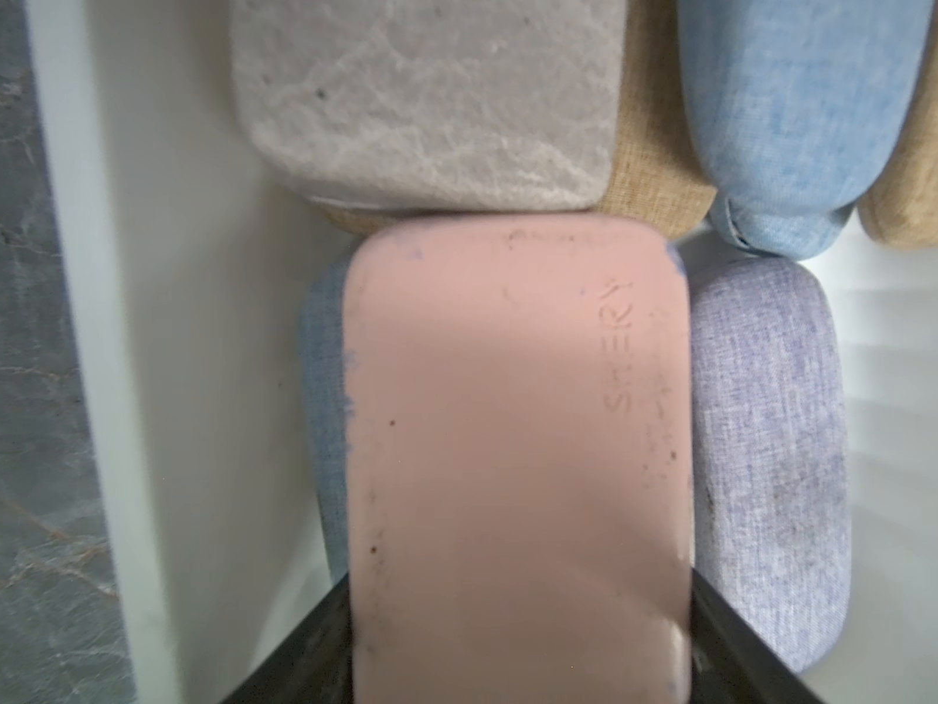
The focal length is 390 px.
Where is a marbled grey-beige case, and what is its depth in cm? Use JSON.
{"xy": [408, 104], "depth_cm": 6.6}
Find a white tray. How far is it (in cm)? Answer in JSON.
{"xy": [147, 121], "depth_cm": 6.6}
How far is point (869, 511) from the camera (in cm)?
17.7
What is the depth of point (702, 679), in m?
0.078
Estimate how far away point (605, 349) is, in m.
0.068
